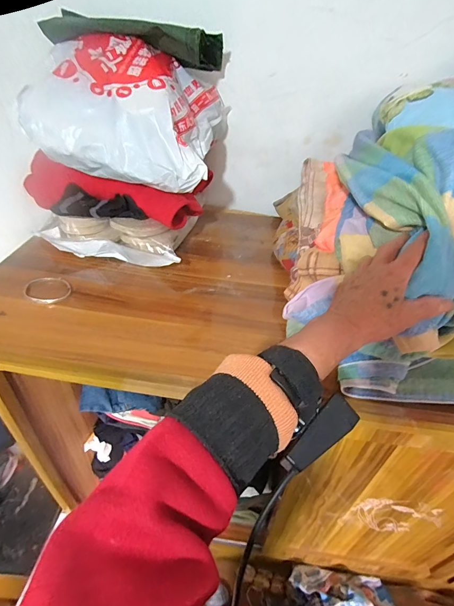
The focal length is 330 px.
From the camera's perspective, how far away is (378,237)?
0.42 meters

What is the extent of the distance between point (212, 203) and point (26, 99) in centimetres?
42.5

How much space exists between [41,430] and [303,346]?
726mm

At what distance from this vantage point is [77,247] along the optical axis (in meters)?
0.62

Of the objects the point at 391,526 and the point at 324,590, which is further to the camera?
the point at 324,590

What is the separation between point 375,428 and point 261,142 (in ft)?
2.10

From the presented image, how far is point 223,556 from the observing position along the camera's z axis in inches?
39.47

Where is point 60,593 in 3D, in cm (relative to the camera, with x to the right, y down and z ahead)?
(-7.3, 12.7, 14.6)

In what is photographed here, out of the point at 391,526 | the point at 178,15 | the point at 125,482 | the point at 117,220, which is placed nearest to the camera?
the point at 125,482

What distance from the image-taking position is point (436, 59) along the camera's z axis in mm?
623

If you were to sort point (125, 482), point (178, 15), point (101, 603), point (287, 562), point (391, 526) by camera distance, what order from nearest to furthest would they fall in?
point (101, 603) → point (125, 482) → point (178, 15) → point (391, 526) → point (287, 562)

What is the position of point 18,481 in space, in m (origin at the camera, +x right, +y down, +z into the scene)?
(-0.802, 0.689, 1.307)

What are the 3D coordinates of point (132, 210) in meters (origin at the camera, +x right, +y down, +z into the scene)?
(-0.167, -0.164, 0.602)

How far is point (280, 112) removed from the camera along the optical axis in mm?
729

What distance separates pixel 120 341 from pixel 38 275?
232mm

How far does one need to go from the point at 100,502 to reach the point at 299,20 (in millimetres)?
820

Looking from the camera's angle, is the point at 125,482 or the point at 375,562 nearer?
the point at 125,482

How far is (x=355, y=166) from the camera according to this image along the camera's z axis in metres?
0.51

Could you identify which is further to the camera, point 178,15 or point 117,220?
point 178,15

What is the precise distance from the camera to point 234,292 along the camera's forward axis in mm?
596

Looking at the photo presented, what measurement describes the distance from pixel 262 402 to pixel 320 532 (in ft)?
3.38

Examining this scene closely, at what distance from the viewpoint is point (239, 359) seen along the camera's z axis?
262mm

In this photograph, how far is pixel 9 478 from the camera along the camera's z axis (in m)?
1.44
